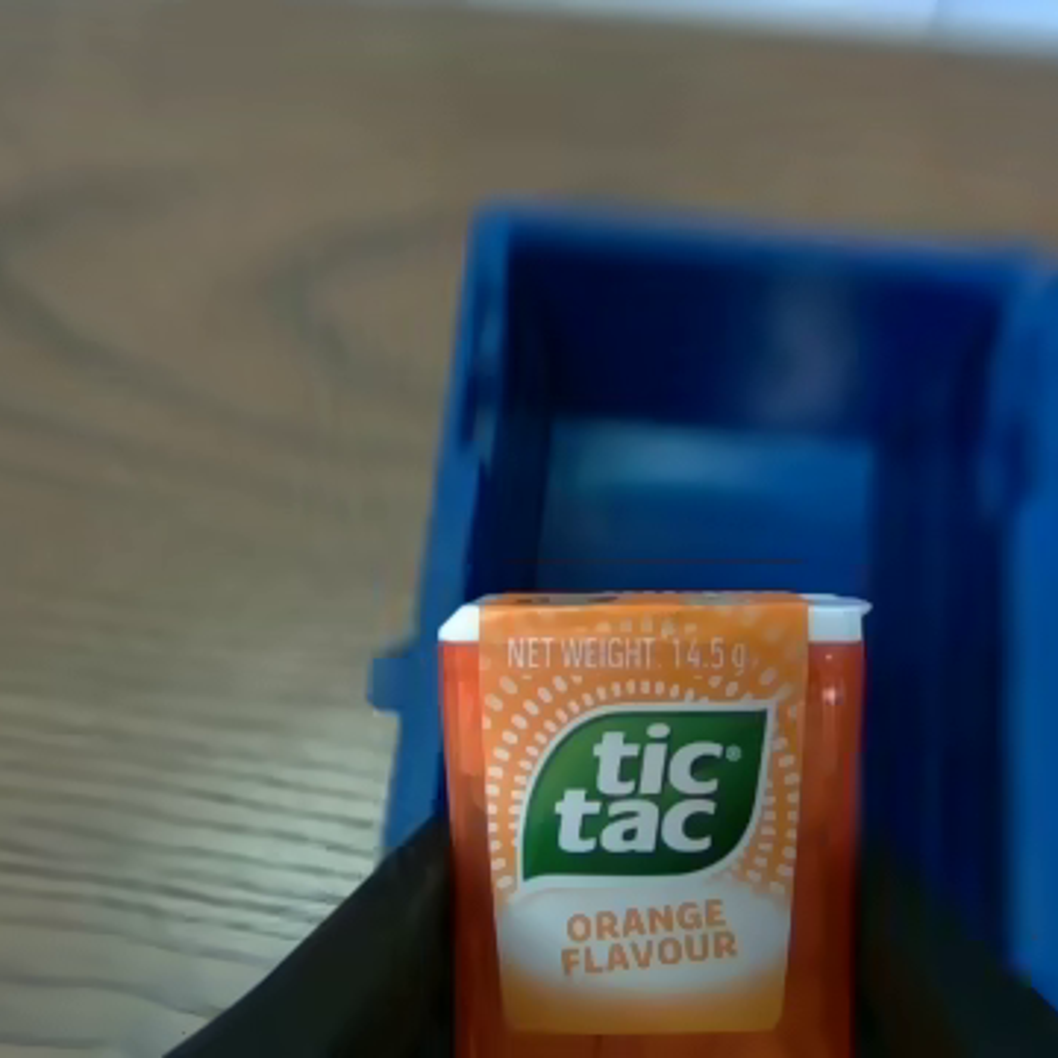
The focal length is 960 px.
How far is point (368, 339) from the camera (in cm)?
24.3
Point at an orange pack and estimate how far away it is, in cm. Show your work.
Pixel: (650, 709)
Edge pixels: (454, 825), (856, 825)
Size in pixels = 856 - 454 = 402 px
Physical size ≈ 3.0 cm
Depth = focal length · physical size / size in pixels = 960 · 3.0 / 402 = 7.2 cm
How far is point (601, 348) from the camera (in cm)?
19.8
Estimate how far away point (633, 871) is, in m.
0.071
